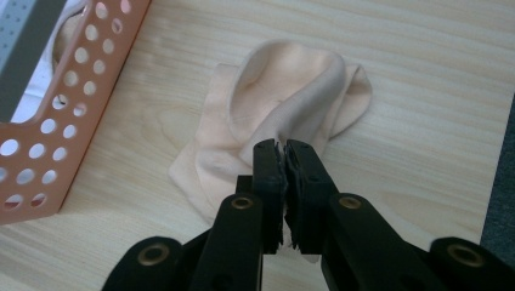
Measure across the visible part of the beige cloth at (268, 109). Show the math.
Real size ≈ 13.2 cm
Edges: (168, 171), (344, 63)
Apparent size = sqrt((344 - 168)^2 + (171 - 63)^2) = 206 px
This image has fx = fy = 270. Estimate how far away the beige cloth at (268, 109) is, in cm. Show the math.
Depth = focal length * real size / apparent size = 270 * 13.2 / 206 = 17.3 cm
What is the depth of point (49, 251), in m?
0.177
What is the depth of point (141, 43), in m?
0.194
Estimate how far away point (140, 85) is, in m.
0.189
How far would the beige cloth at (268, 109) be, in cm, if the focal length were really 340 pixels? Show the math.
Depth = focal length * real size / apparent size = 340 * 13.2 / 206 = 21.8 cm
